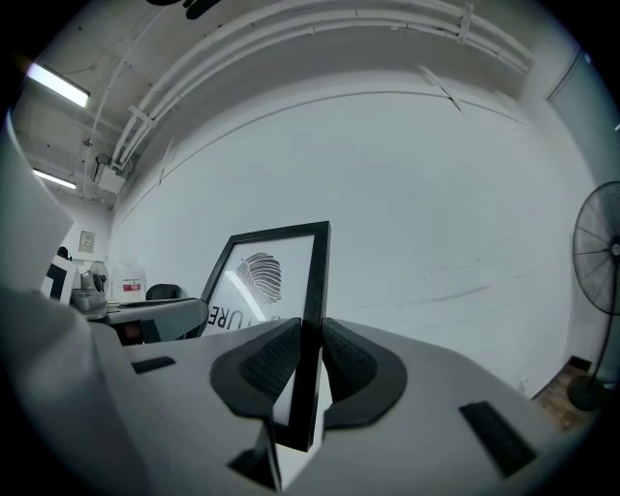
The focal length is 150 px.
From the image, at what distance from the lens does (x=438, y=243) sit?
0.436m

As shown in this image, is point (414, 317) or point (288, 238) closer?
point (288, 238)

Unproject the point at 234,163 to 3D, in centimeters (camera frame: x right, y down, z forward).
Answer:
(-44.1, -48.6, 73.3)

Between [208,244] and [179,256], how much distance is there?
31.6 cm

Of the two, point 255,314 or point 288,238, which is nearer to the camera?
point 255,314

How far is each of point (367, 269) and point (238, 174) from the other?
789mm

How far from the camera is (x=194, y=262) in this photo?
2.330ft

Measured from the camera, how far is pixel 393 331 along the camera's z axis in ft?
1.426

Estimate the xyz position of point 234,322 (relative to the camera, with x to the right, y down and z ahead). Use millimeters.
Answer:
(-77, 78, 129)

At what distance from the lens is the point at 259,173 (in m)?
0.669

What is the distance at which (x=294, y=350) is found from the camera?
0.310ft

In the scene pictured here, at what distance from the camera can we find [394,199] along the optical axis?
1.630ft

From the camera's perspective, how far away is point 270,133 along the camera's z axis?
27.61 inches

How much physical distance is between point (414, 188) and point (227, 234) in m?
0.858

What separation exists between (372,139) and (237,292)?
76.0 centimetres

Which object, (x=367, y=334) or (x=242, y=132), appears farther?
(x=242, y=132)

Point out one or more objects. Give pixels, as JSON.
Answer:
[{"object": "fan", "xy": [598, 282]}]

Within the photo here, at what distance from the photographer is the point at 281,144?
2.183 ft
